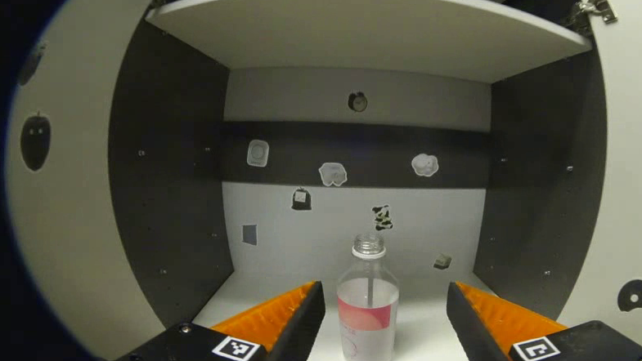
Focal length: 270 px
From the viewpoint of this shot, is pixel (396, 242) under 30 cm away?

no

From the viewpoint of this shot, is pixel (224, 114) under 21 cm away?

no

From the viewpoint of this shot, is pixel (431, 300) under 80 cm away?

yes

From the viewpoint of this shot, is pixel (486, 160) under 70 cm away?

yes

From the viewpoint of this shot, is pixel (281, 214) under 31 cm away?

no

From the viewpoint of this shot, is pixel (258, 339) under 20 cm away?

yes

